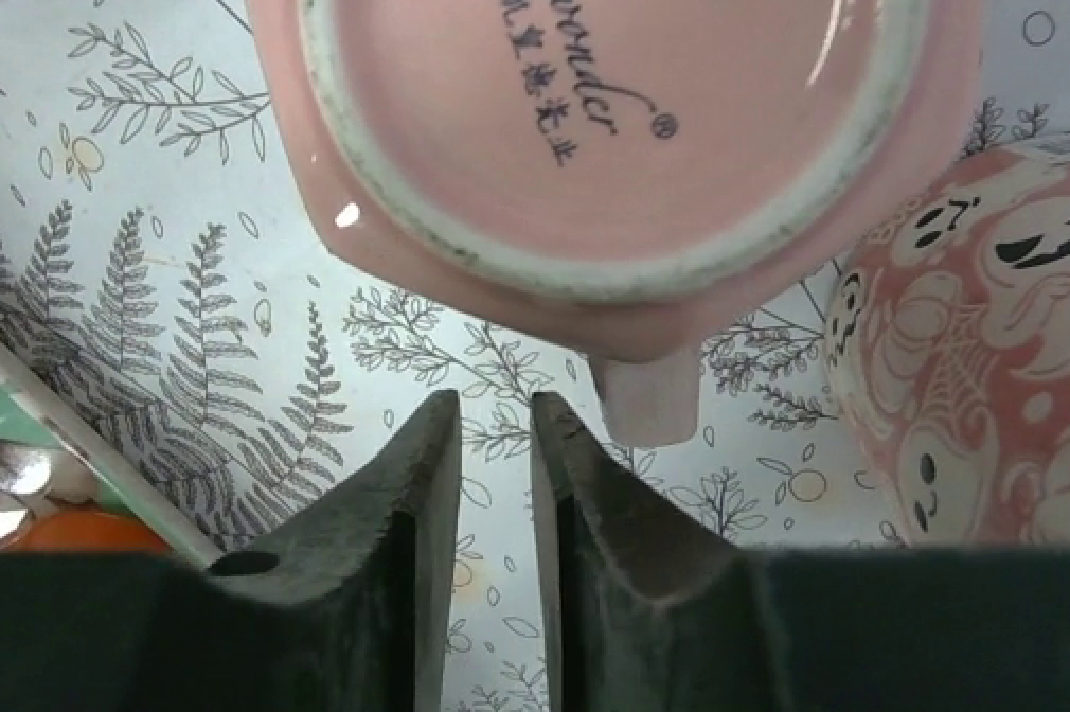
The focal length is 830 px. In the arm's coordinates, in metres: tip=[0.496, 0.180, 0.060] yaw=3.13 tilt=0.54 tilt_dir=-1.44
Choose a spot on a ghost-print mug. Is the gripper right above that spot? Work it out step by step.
Ghost-print mug: at (996, 323)
Spot straight below the gripper: (510, 321)
Gap right in the image ≈ 0.078 m
Gap up in the image ≈ 0.024 m
Image right, in the arm's axes = (cos(yaw), sin(yaw)) = (cos(3.13), sin(3.13)) = (-1.000, 0.012)
Image up, in the arm's axes = (-sin(yaw), cos(yaw)) = (-0.012, -1.000)
Move = gap right × image right + gap up × image up = 0.078 × (-1.000, 0.012) + 0.024 × (-0.012, -1.000) = (-0.078, -0.023) m
New position = tip + move = (0.496, 0.180) + (-0.078, -0.023) = (0.418, 0.157) m
Distance to move = √((-0.078)² + (-0.023)²) = 0.081 m
Lined up (within 0.02 m)? 0.081 ≥ 0.02, so no
